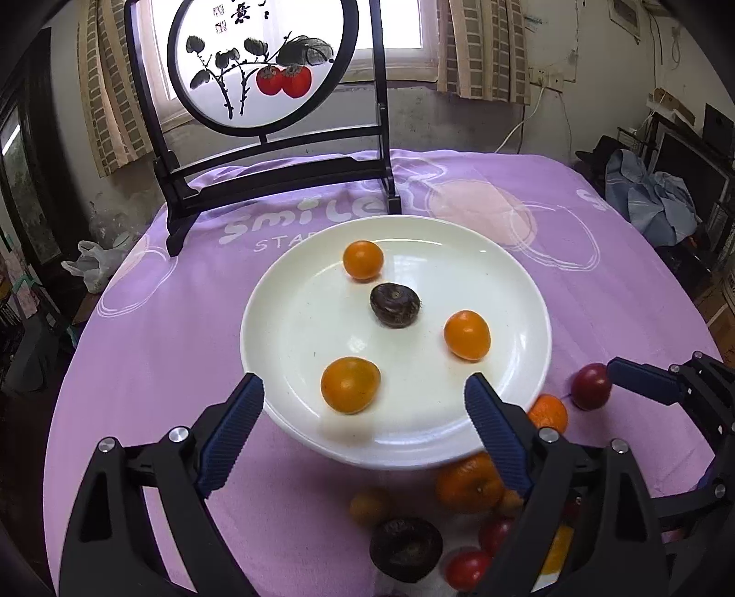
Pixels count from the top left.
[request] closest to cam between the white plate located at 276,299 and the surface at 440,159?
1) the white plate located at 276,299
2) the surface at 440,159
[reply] 1)
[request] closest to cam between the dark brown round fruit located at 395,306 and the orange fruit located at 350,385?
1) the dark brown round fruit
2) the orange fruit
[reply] 2)
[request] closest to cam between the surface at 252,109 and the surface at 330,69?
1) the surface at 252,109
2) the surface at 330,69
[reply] 2)
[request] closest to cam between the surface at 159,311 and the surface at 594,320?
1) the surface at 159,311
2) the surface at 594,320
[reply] 2)
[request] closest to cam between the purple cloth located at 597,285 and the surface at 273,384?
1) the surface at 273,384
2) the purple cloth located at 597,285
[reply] 1)
